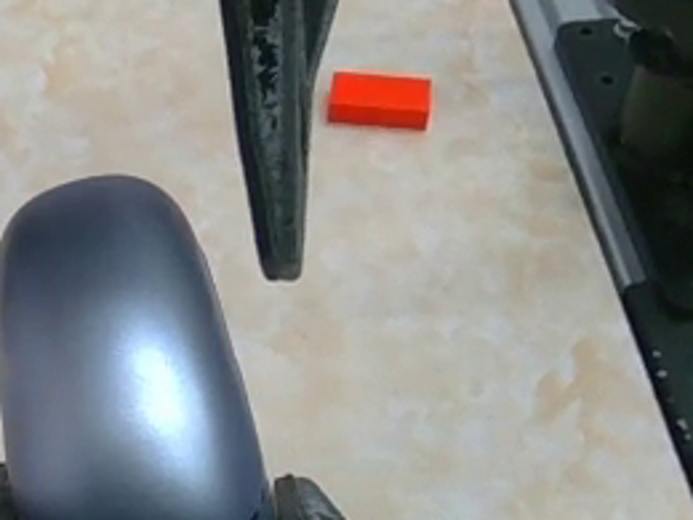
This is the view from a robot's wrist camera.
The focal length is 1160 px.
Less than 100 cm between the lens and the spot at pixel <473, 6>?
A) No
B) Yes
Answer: B
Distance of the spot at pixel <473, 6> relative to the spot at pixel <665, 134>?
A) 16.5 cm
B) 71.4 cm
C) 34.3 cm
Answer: A
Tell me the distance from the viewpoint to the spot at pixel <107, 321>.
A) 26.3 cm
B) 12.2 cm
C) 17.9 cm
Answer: B
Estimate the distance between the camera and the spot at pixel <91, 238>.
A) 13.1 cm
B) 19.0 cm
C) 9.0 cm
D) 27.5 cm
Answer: A
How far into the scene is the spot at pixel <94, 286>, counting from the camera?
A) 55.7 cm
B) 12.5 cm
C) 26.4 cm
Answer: B
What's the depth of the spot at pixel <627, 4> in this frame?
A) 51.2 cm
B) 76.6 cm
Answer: A
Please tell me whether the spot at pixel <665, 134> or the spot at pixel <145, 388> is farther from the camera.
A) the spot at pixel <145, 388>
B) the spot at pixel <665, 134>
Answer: B
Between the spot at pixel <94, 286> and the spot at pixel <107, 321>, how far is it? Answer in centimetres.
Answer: 0.5 cm.
